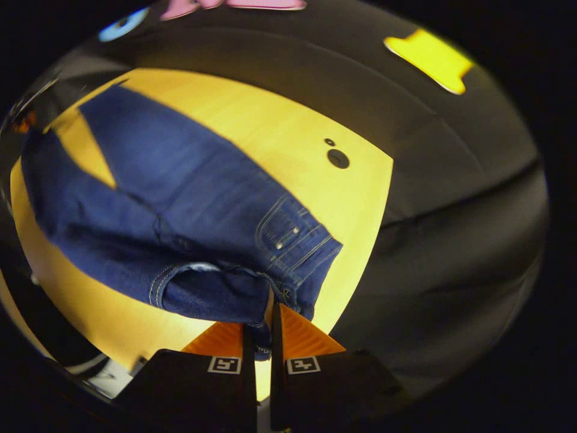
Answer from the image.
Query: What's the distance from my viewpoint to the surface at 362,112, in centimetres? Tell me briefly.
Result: In this image, the depth of the surface at 362,112 is roughly 32.5 centimetres.
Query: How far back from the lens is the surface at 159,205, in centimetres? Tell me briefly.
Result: Measured from the camera, the surface at 159,205 is 24.8 centimetres away.
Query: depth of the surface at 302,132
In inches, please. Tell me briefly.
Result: In camera coordinates, the surface at 302,132 has a depth of 15.7 inches.
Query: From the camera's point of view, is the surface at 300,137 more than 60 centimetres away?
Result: Nope
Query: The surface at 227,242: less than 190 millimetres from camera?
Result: Nope
